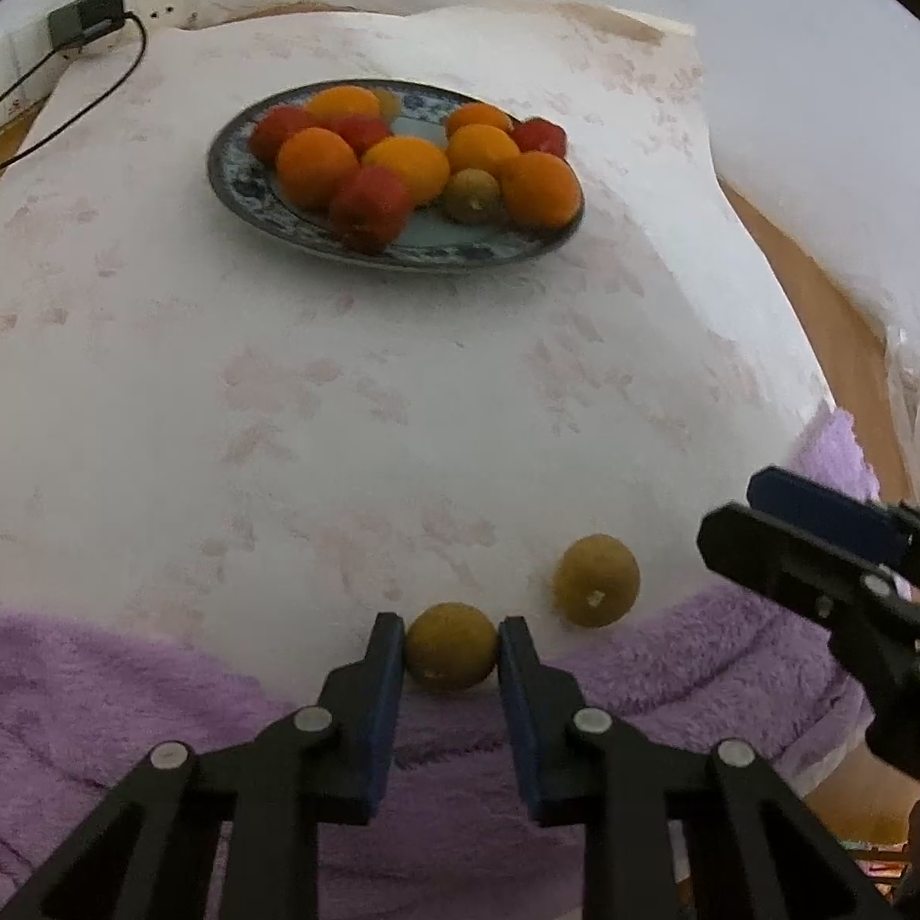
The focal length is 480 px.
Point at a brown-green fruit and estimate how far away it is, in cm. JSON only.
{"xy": [597, 573], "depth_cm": 12.8}
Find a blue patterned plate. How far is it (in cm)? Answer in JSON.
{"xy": [433, 242], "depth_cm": 17.2}
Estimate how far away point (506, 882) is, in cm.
9.6
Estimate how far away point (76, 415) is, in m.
0.122
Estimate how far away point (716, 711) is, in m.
0.121
